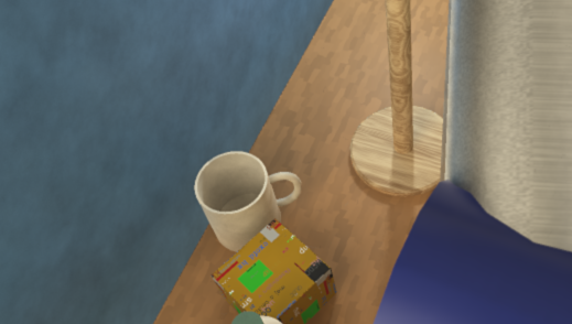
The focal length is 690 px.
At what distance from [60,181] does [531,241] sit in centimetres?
58.7

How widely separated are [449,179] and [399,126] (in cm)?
64.4

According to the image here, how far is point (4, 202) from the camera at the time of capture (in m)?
0.648

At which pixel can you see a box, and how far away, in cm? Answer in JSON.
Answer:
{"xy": [277, 278], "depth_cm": 79.1}

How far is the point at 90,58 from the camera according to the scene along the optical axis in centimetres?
69.9

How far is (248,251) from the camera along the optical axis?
816mm

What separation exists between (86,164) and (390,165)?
38.8 centimetres

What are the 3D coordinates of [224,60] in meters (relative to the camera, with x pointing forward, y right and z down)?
(0.948, -0.083, -0.139)

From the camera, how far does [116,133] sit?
77.2 cm

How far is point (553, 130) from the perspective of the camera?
0.210 meters

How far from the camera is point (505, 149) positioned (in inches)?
8.46

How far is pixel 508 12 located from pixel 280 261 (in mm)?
603

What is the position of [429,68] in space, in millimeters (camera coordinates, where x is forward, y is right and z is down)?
(1018, 214, -139)

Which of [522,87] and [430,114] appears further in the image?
[430,114]

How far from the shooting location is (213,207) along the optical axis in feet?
2.983

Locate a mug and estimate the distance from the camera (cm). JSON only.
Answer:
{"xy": [235, 192], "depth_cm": 93.2}

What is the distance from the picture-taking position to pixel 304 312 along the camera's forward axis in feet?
2.653
